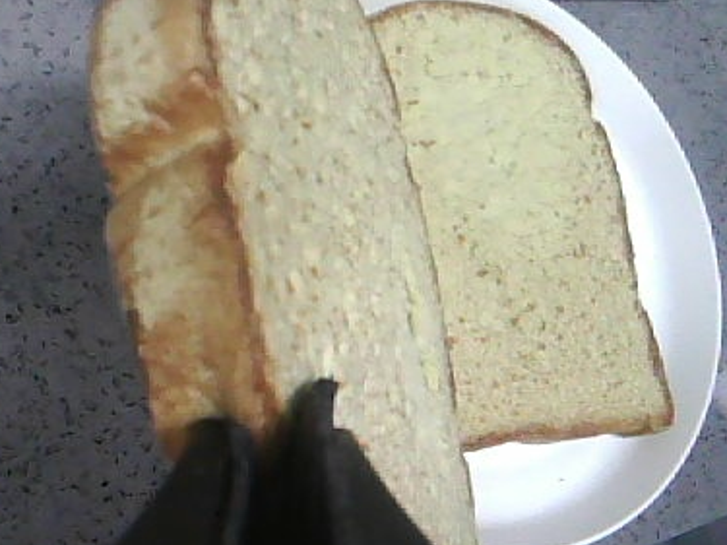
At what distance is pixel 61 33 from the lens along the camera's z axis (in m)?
0.261

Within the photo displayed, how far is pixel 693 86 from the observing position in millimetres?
393

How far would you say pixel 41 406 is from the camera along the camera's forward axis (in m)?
0.234

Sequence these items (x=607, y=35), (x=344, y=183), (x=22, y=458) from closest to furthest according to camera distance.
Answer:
(x=344, y=183), (x=22, y=458), (x=607, y=35)

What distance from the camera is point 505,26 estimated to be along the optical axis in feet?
1.027

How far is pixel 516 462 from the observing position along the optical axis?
0.965 ft

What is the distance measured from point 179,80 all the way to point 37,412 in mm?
138

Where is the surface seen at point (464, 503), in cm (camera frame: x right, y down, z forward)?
(1.7, 4.0, 16.8)

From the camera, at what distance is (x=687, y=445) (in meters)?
0.315

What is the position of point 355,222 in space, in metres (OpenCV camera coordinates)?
(-0.001, -0.008, 0.150)

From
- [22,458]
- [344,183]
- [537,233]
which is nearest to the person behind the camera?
[344,183]

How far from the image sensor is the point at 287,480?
11.5cm

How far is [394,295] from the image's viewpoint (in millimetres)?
157

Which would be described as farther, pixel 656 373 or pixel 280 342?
pixel 656 373

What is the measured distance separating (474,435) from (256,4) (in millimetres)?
163

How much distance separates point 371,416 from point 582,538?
0.537 feet

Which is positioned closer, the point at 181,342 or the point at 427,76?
the point at 181,342

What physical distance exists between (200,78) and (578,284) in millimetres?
203

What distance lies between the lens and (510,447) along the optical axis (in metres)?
0.294

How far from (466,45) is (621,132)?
0.078 meters

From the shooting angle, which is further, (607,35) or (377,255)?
(607,35)

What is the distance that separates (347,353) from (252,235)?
0.027 meters

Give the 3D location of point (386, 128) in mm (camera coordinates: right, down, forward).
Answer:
(4, -26, 170)
